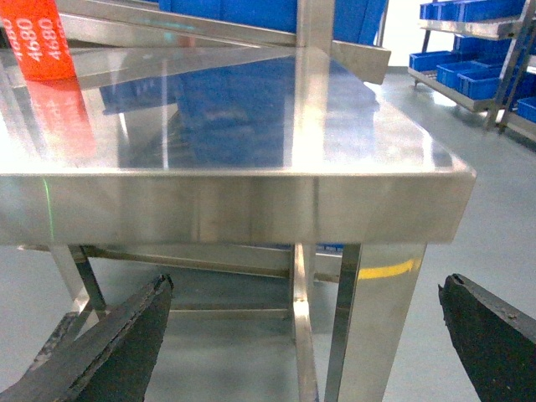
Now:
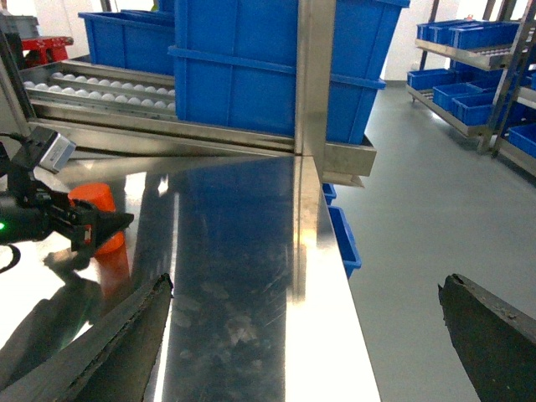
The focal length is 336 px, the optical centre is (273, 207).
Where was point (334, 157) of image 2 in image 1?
[342, 58]
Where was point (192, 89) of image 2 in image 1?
out of view
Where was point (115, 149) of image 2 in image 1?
[88, 40]
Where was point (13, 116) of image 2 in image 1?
out of view
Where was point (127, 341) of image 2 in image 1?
on the gripper
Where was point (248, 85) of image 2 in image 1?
out of view
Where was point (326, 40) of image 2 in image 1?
out of view
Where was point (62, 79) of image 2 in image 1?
out of view
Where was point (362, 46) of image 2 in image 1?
out of view
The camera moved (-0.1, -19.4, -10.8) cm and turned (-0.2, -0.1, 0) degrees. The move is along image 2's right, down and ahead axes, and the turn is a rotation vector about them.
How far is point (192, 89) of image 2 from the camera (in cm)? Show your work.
In image 1: out of view, so can't triangulate
Depth ≈ 76.2 cm
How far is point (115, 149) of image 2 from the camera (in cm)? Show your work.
In image 1: (88, 40)
Lens distortion: small
Without the rotation = (88, 40) rotated by (0.2, 0.1, 0) degrees = (88, 39)
Disparity in y = 39 - 149 = -110 px
Pixels from centre = 39 - 207 = -168 px
Depth = (focal length · move down - pixels from centre · move ahead) / disparity = (336 · (-19.4) - (-168) · (-10.8)) / (-110) = (-6518.4 - 1814.4) / (-110) = -8332.8 / (-110) = 75.8 cm
